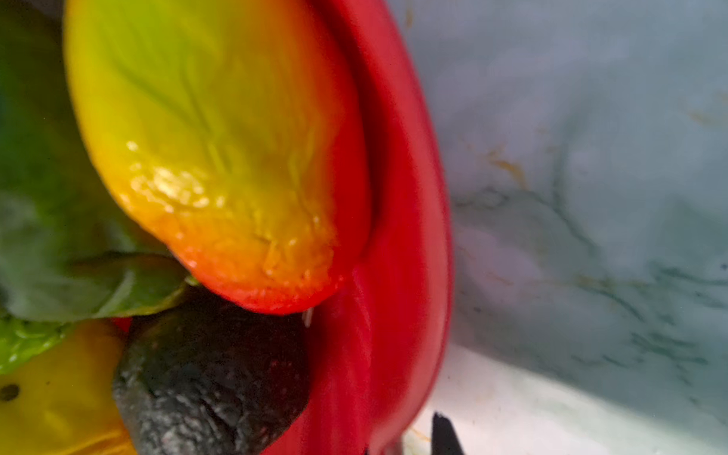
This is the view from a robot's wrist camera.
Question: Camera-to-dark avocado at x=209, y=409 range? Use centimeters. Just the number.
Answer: 11.2

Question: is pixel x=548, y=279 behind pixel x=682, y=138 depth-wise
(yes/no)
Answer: yes

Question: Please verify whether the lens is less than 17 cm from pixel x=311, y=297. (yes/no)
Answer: yes

